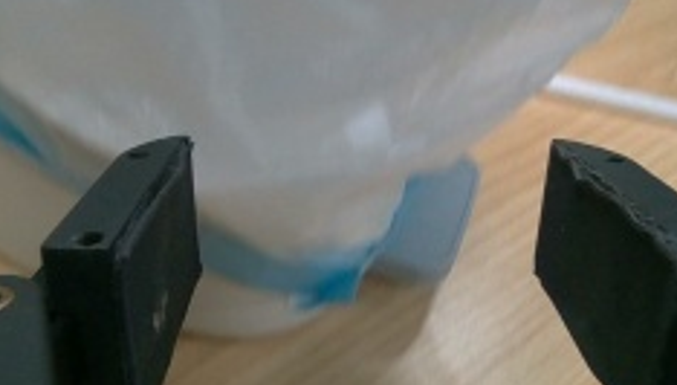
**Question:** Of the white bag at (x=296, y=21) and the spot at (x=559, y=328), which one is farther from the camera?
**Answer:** The farther one is the spot at (x=559, y=328).

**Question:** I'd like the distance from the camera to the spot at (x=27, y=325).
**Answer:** The depth is 2.7 inches.

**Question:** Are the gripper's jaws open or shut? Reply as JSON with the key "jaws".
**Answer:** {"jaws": "open"}

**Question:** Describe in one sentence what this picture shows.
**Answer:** A close-up from a gripper's camera shows its two black jaws open around a pale, translucent bag-like covering with blue edging, over a light wood-grain surface.

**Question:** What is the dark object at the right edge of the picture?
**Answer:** A black gripper jaw

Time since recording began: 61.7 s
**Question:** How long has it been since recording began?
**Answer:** It has been 61.7 seconds since recording began.

